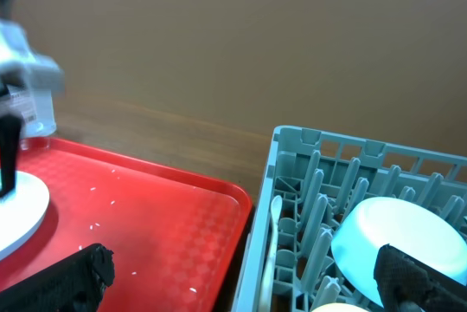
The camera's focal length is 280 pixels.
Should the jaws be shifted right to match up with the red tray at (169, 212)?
Nope.
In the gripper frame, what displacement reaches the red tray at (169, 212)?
0.098 m to the left, 0.151 m down, 0.232 m forward.
